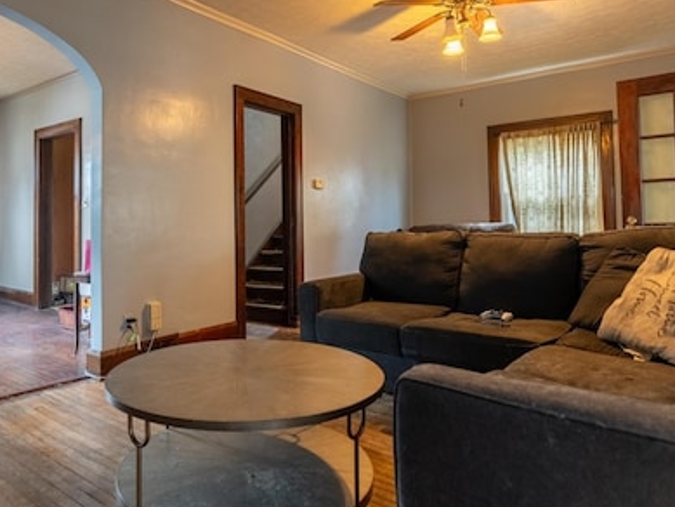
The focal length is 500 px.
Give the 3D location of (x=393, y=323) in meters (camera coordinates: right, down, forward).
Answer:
(0.28, 0.37, 2.86)

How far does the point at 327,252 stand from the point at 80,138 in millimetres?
2955

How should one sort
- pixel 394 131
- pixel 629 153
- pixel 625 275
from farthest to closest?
pixel 394 131 > pixel 629 153 > pixel 625 275

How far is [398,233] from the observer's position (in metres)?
3.63

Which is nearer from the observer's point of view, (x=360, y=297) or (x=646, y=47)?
(x=360, y=297)

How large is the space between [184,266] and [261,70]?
194cm

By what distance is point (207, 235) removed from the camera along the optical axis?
3805mm

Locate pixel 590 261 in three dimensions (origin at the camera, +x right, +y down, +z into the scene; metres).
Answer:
(1.29, 0.02, 2.88)

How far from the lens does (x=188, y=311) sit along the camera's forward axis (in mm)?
3658

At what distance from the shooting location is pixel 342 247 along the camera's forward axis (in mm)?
5596

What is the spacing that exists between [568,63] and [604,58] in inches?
12.9

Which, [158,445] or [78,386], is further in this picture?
[78,386]

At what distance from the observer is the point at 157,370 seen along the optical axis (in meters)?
1.89

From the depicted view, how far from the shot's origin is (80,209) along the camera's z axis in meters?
5.11

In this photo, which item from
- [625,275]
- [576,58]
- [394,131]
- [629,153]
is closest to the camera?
[625,275]

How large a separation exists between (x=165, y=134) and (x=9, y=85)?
347 centimetres

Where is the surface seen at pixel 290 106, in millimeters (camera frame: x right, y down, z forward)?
(-463, -1408, 4677)

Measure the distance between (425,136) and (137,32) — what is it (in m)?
4.44

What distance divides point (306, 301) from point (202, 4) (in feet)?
7.87

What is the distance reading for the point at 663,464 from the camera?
96cm

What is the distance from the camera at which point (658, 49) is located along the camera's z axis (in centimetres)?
538

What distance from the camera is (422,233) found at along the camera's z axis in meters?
3.56
